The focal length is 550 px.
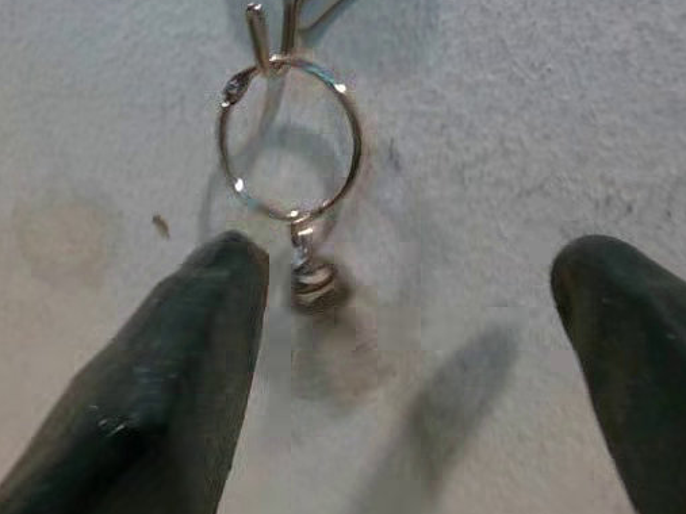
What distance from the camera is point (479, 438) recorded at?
0.149 meters

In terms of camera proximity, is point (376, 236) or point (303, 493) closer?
point (376, 236)

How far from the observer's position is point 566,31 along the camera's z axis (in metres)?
0.103

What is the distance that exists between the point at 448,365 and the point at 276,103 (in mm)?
84

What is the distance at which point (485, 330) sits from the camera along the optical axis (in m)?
0.138

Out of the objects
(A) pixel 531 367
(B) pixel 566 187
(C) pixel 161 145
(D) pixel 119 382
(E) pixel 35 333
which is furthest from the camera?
(E) pixel 35 333

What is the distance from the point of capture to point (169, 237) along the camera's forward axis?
6.87 inches

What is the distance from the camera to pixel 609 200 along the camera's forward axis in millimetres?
110

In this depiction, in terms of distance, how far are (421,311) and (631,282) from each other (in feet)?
0.243

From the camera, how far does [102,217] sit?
18.9cm

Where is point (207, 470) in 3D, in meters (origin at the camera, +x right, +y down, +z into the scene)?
(-0.017, 0.027, 0.072)

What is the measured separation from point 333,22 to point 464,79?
36 millimetres

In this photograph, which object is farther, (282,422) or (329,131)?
(282,422)

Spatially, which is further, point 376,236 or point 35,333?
point 35,333

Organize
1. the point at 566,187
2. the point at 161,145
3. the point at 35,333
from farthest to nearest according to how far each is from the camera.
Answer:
the point at 35,333 → the point at 161,145 → the point at 566,187

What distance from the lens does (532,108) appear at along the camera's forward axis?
112 millimetres

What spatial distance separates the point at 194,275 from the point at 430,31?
7.5 cm

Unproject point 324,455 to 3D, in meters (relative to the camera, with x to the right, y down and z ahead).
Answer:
(-0.006, 0.062, 0.175)

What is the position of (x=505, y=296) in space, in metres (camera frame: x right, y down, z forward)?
(0.040, 0.010, 0.132)

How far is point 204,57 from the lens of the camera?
0.146m

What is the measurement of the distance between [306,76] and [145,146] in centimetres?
6.0

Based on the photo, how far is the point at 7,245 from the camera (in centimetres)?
23.0

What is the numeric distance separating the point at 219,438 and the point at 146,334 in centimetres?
1.8
